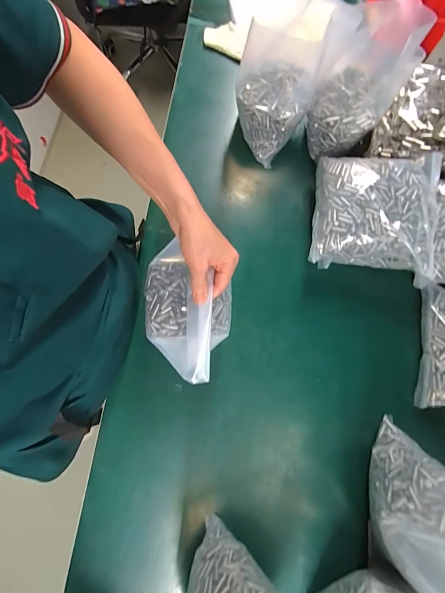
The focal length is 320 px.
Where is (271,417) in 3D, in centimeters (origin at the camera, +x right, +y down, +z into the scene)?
(7.1, 16.5, 49.0)

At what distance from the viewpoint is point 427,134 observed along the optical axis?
0.423 m

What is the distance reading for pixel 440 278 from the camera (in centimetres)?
46.3

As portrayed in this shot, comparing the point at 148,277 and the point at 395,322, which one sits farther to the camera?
the point at 395,322

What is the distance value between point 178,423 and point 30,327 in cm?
33.6

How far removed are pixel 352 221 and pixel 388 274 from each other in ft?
0.433

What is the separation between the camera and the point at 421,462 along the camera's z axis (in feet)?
1.365

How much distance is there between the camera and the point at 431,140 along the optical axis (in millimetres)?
432

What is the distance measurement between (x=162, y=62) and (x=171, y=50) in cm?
10.2

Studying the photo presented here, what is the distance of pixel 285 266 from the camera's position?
1.689 feet

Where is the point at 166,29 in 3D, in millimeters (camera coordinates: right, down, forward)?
(-202, -955, 980)

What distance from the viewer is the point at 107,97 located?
0.887 feet

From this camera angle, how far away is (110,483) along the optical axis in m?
0.470

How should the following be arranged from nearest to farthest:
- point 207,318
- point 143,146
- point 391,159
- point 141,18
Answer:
point 143,146 → point 207,318 → point 391,159 → point 141,18

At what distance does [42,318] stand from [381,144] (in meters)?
0.503

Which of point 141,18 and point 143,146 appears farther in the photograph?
point 141,18

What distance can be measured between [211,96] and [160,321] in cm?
44.8

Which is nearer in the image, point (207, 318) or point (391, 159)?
point (207, 318)

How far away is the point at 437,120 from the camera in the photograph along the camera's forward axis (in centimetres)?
41.4

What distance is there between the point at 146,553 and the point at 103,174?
1.679ft

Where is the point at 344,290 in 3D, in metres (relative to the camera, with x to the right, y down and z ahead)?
(0.199, -0.016, 0.515)

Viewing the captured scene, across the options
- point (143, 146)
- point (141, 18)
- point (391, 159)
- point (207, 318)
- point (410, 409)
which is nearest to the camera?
point (143, 146)

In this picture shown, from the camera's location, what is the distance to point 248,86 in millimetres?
453
